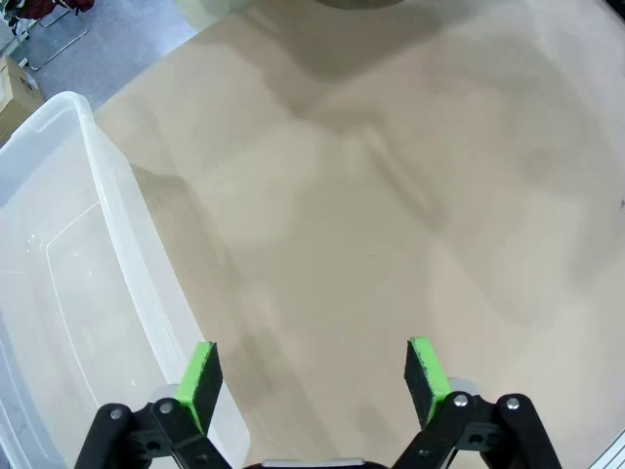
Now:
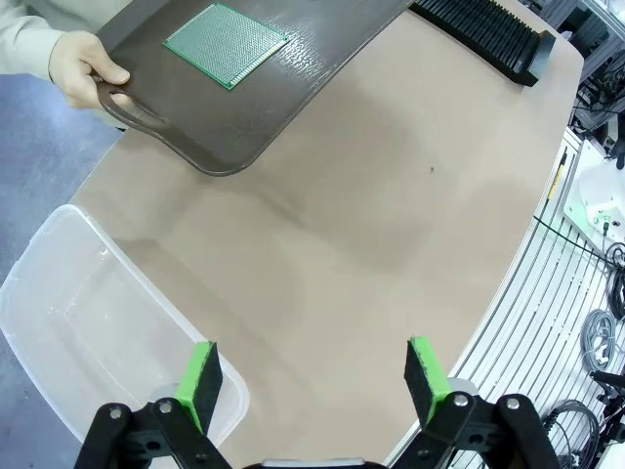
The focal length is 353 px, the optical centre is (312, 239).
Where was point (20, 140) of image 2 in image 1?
[118, 56]
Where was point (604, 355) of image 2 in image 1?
out of view
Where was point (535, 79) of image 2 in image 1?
out of view
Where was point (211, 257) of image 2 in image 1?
[262, 234]
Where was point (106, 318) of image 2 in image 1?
[90, 273]
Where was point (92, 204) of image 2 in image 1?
[124, 113]
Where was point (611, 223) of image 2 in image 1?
out of view
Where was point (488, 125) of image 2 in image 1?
out of view
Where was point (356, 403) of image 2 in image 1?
out of view
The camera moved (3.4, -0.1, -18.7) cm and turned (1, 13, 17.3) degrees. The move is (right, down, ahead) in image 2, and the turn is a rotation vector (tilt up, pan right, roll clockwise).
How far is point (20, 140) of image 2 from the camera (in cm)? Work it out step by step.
In image 1: (118, 56)
Lens distortion: too large to triangulate
Estimated depth ≈ 132.2 cm
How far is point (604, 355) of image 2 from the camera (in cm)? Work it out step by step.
In image 1: out of view, so can't triangulate
Estimated depth ≈ 57.9 cm
